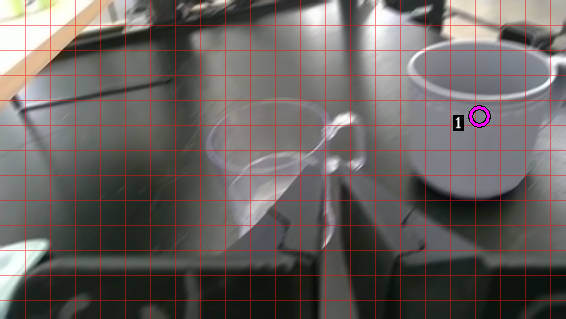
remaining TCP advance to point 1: 0.102 m.
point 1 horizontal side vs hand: Right.
